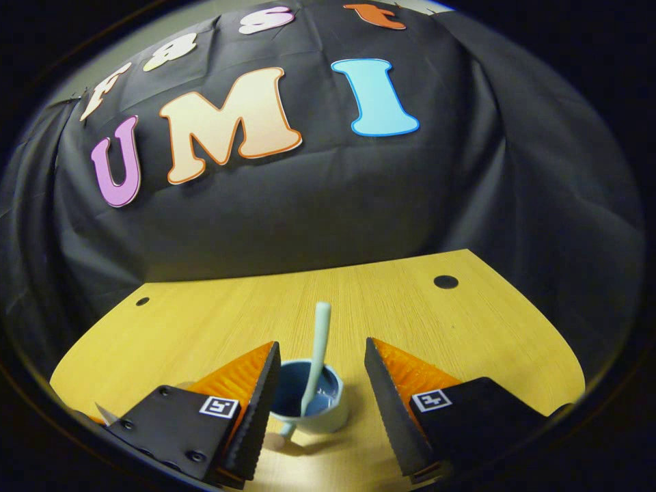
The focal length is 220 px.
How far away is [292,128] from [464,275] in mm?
541

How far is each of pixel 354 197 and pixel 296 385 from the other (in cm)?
43.9

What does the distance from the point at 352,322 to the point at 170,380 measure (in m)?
0.350

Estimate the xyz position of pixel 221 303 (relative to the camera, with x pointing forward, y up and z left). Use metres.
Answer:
(0.469, -0.156, 0.259)

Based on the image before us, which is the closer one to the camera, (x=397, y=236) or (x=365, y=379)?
(x=365, y=379)

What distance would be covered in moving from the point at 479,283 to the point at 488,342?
179 mm

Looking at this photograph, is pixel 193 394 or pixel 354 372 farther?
pixel 354 372

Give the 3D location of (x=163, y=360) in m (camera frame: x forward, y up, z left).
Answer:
(0.271, -0.246, 0.311)

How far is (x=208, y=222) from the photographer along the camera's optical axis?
1.674 ft

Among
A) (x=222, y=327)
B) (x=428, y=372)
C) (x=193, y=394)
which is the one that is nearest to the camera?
(x=193, y=394)

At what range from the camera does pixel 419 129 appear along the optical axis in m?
0.437

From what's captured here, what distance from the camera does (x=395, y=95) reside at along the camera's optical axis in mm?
403

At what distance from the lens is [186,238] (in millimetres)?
511

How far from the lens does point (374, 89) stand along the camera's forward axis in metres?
0.398

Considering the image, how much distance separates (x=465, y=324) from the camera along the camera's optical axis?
11.18 inches

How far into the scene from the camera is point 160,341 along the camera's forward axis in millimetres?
325

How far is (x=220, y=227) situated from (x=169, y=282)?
14.03 inches

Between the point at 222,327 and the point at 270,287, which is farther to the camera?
the point at 270,287

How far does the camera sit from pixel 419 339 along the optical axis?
28.3 cm

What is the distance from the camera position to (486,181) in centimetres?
49.9

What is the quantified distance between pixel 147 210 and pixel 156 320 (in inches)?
13.12

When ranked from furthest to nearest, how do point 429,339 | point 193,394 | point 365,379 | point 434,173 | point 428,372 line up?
1. point 434,173
2. point 429,339
3. point 365,379
4. point 428,372
5. point 193,394

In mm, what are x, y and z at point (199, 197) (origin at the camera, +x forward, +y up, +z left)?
(480, 145, 329)
